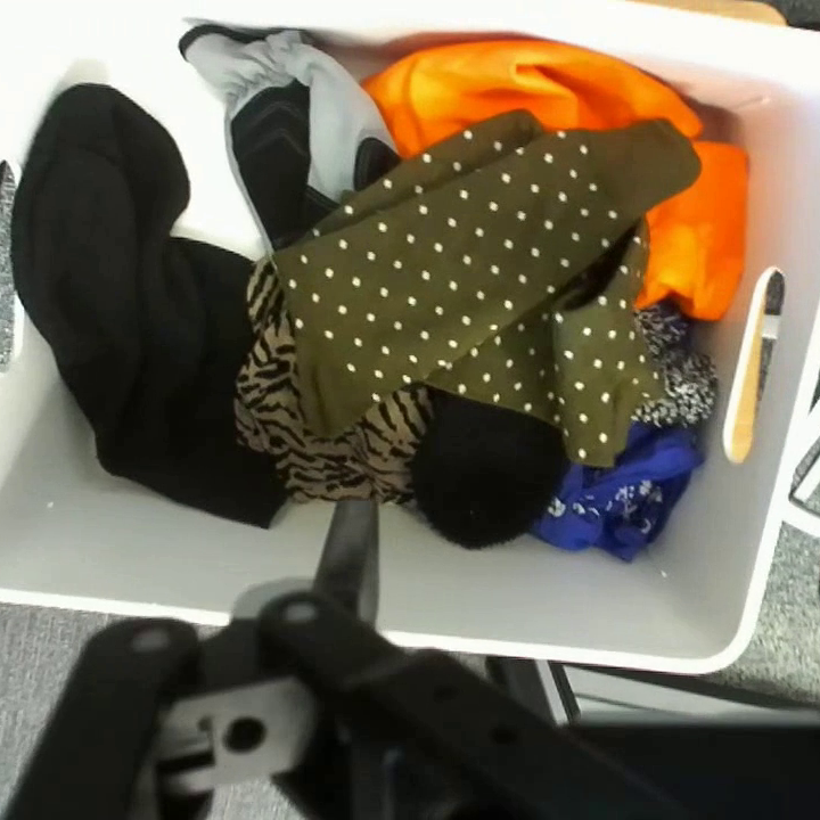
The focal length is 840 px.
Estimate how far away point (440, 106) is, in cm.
42.0
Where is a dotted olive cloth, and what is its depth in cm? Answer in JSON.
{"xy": [435, 286], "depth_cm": 41.1}
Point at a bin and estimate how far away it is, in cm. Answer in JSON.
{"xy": [60, 536], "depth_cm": 43.1}
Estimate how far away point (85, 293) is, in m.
0.42
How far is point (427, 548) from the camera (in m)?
0.48
